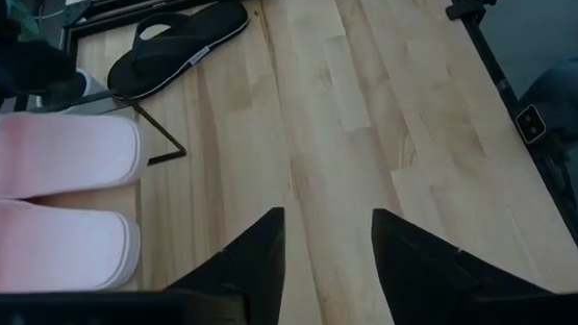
Question: Suppose the pale pink slide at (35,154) gets carried past the flip-flop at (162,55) to its far side. Would it go left or right across the image?
Answer: right

Question: If a box is put right beside the flip-flop on its right-hand side in the picture, is it horizontally closer to the pale pink slide than the flip-flop is?
Answer: no

